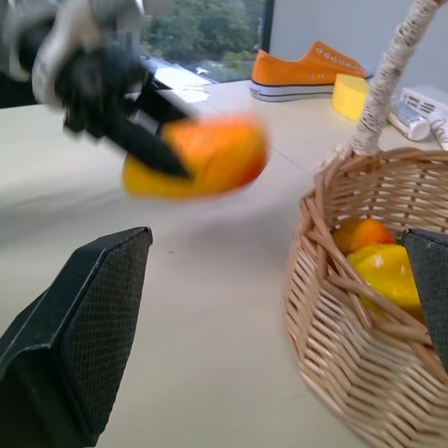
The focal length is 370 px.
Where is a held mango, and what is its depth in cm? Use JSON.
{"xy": [200, 157], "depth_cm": 23.1}
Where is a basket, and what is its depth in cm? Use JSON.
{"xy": [397, 312], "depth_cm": 15.6}
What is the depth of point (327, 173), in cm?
24.6
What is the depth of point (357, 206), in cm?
29.1
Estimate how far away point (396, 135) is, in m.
0.585
